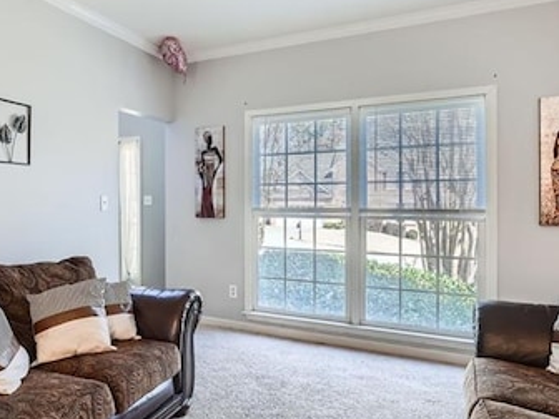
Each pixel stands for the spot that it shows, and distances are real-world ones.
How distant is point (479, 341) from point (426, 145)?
5.83 ft

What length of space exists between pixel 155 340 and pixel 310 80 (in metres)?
2.67

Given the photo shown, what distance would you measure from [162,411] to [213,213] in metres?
2.28

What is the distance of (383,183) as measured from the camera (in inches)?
159

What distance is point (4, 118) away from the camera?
8.19 feet

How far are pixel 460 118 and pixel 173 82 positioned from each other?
8.41ft

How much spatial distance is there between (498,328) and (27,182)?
2.83 metres

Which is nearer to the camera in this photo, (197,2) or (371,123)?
(197,2)

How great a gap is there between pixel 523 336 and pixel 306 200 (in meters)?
2.04

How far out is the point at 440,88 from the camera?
3.85 metres

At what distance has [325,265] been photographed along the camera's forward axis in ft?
13.8

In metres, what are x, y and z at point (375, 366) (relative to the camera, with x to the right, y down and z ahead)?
(0.66, 1.17, 3.66)

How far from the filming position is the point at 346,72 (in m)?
4.03

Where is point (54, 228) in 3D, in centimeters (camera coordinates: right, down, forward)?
(-160, 14, 295)

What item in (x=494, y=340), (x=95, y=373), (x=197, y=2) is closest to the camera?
(x=95, y=373)

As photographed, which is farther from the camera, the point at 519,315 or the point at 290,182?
the point at 290,182

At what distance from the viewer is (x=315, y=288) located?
13.9 ft

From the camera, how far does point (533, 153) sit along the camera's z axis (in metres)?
3.69

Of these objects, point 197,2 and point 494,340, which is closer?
point 494,340

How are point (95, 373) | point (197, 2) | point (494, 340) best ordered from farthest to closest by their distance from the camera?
1. point (197, 2)
2. point (494, 340)
3. point (95, 373)

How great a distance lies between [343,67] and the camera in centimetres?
404

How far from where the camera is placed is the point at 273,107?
421cm

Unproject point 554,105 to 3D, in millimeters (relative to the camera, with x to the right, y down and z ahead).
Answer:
(1844, -735, 3626)
